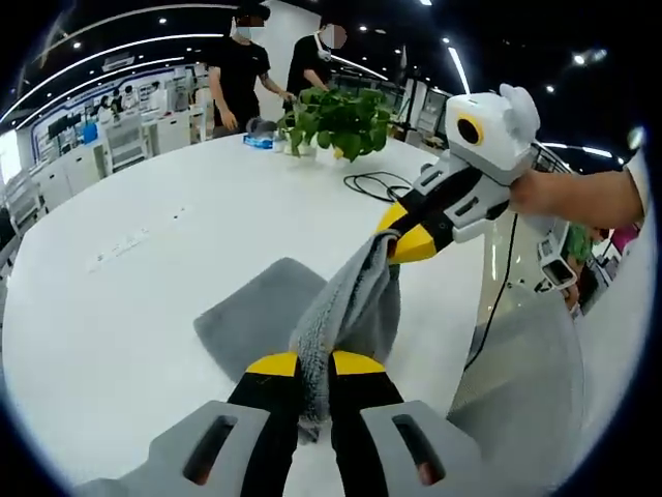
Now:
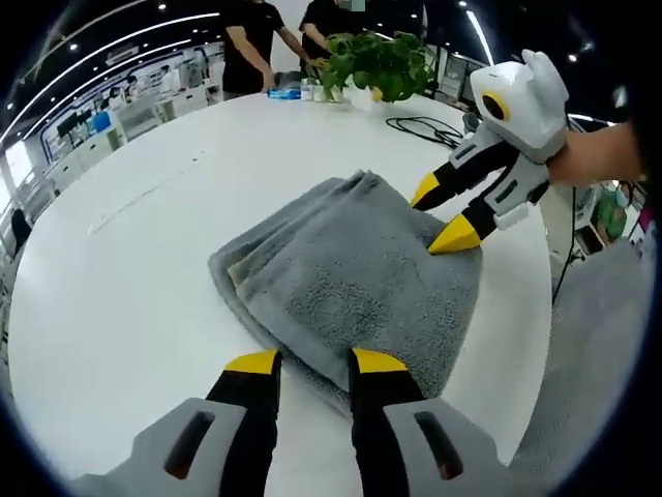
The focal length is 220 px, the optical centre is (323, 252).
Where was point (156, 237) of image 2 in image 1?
[151, 287]
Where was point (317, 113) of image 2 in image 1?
[284, 167]
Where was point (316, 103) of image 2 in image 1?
[285, 155]
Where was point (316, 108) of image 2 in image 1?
[284, 161]
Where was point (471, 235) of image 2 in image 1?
moved
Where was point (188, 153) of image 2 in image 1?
[171, 206]
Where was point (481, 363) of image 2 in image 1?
hidden
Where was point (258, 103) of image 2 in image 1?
[234, 149]
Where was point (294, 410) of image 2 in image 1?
hidden
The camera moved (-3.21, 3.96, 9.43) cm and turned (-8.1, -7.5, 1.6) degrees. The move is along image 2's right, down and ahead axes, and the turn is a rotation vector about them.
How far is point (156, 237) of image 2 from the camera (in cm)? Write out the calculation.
Same point in image 1: (151, 287)
Lens distortion: too large to triangulate
Depth by eye ≈ 20.4 cm
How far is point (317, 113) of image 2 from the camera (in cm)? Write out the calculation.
Same point in image 1: (284, 167)
Lens distortion: too large to triangulate
Depth by eye ≈ 52.4 cm
